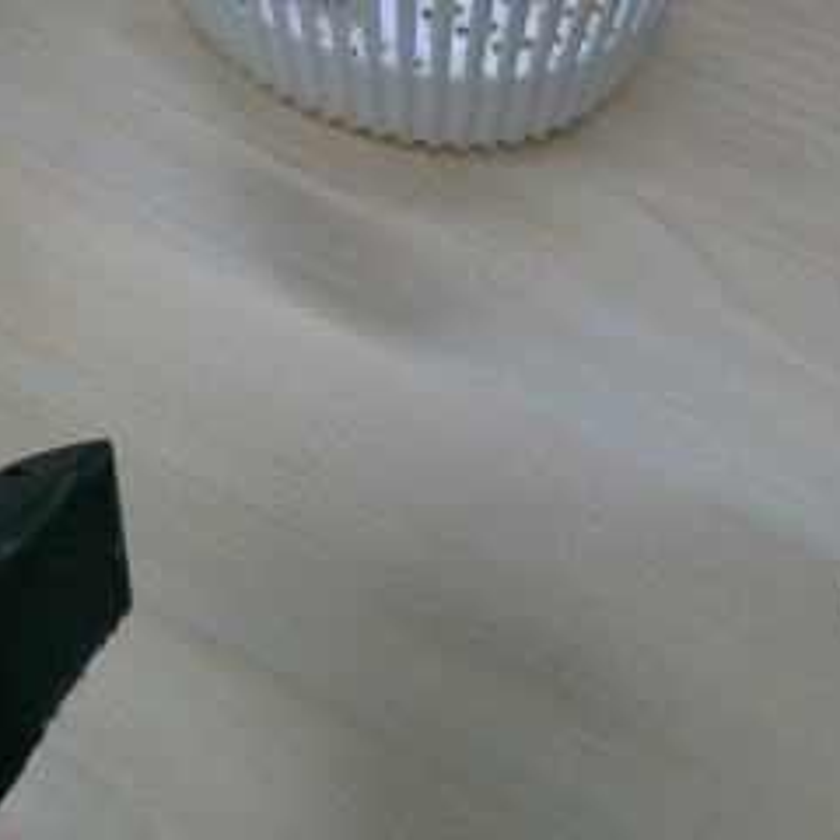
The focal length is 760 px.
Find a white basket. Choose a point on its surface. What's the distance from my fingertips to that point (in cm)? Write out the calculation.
Where the fingertips would meet: at (485, 463), depth ≈ 11.2 cm
White basket: at (512, 71), depth ≈ 18.2 cm
Ahead = object depth - fingertip depth = 18.2 - 11.2 = 7.0 cm
Right of the fingertips ≈ 1.2 cm
Down from the fingertips ≈ -9.0 cm
Total distance = √(ahead² + right² + down²) = √(7.0² + 1.2² + (-9.0)²) = 11.5 cm
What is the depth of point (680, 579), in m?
0.177
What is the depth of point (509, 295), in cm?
19.9
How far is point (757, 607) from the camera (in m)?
0.176
